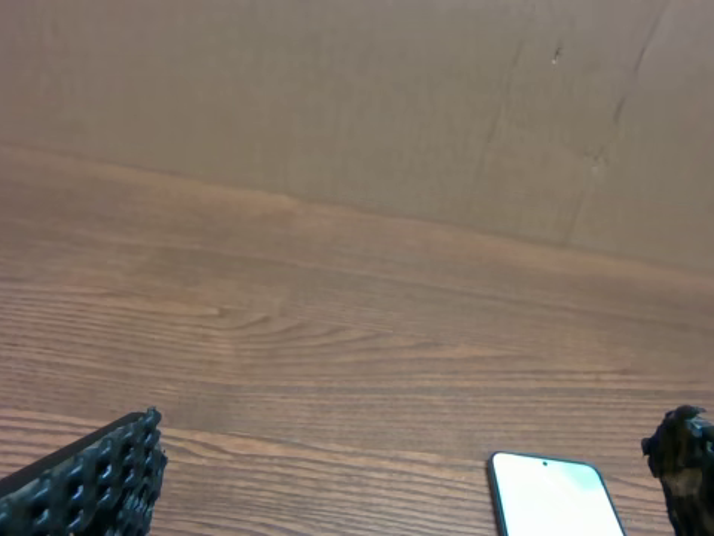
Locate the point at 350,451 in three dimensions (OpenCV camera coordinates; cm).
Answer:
(-0.4, 11.4, 30.1)

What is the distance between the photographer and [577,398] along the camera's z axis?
0.378 meters

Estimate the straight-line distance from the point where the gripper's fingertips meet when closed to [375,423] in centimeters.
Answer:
24.0

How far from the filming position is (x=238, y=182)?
621 millimetres

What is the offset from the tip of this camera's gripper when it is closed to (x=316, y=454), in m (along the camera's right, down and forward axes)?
(-0.031, 0.080, 0.201)

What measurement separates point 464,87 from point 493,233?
19.2 centimetres

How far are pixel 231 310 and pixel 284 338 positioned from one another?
0.176 ft

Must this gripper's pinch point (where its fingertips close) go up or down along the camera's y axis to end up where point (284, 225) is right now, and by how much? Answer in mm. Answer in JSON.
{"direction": "up", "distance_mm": 81}

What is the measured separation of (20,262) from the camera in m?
0.409

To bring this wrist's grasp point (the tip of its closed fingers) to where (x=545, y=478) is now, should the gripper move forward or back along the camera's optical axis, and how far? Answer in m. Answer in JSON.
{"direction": "forward", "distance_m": 0.201}

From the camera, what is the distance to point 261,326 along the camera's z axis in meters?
0.391

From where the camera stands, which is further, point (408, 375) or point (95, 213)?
point (95, 213)

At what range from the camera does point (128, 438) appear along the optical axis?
0.082 metres

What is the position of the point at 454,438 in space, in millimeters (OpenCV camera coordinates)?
(66, 116, 323)

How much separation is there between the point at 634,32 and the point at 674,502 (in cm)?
59.7

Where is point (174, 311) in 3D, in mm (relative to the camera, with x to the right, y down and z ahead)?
(-142, 35, 390)

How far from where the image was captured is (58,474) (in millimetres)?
69

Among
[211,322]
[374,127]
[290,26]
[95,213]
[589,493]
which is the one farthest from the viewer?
[374,127]

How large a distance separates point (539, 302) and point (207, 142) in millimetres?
430

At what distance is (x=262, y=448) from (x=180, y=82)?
44.6cm

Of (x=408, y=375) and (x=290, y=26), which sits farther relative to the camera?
(x=290, y=26)

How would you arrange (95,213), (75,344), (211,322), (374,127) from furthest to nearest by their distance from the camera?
(374,127)
(95,213)
(211,322)
(75,344)

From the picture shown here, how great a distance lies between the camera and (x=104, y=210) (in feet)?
1.671

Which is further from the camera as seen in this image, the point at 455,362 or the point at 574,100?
the point at 574,100

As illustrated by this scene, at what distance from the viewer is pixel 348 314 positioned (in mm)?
425

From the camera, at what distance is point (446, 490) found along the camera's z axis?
0.288 meters

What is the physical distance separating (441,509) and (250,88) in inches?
19.13
